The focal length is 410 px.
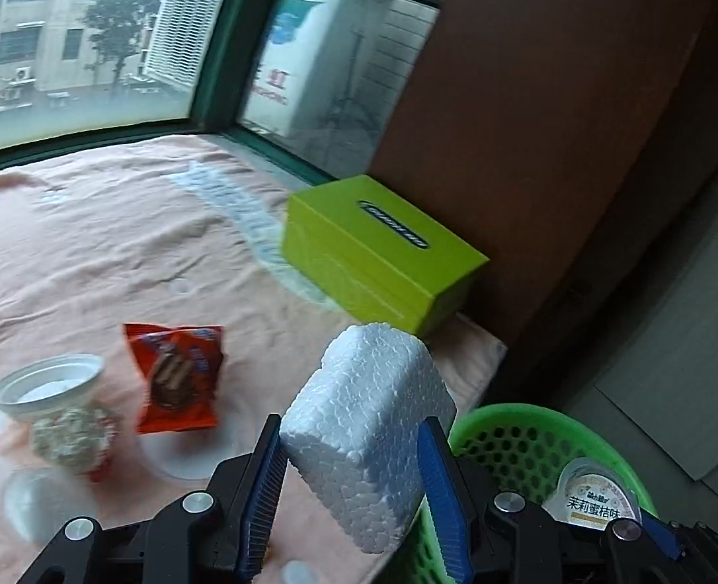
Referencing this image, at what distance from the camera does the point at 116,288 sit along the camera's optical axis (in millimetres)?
358

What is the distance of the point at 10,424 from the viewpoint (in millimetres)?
208

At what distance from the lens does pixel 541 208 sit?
1.479ft

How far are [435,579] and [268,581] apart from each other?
0.121 metres

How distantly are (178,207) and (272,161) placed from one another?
30.4cm

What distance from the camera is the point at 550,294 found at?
48.0cm

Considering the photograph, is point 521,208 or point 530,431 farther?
point 521,208

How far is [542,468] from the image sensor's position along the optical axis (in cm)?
39.6

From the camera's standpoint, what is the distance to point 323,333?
1.378 ft

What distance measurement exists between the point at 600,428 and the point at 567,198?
532 millimetres

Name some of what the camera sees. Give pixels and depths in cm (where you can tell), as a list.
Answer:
- brown wall panel (549, 107): 40.5 cm
- blanket (20, 246): 34.6 cm
- lime-green box (384, 252): 41.6 cm
- green mesh basket (529, 444)
- white foam block (371, 434): 11.3 cm
- white bowl (50, 385)

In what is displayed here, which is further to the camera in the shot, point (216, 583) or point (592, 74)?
point (592, 74)

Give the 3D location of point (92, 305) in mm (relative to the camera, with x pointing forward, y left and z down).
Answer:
(331, 255, 8)

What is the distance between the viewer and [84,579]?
44mm

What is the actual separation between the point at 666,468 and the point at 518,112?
2.521 ft

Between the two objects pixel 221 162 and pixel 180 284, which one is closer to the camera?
pixel 180 284

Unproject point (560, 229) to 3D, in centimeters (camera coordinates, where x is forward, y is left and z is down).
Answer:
(44.6, -24.2, -7.9)

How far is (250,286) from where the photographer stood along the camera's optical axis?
0.437 m
